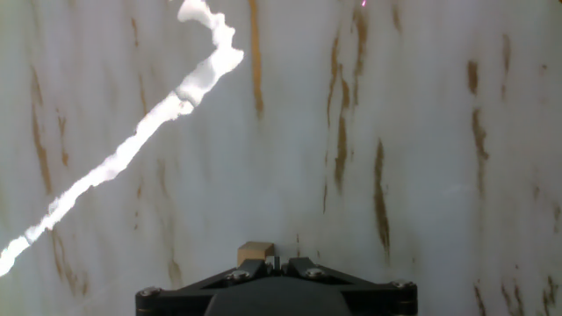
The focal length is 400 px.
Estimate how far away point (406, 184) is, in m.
0.251
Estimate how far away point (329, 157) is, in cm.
26.5
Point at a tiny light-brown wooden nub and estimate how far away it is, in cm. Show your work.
Location: (255, 250)
Edges: (238, 255), (273, 246)
Apparent size = √((273 - 238)² + (255 - 246)²) = 36 px
True size ≈ 2.4 cm
Distance = focal length × true size / apparent size = 400 × 2.4 / 36 = 26.7 cm
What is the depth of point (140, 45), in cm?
30.6
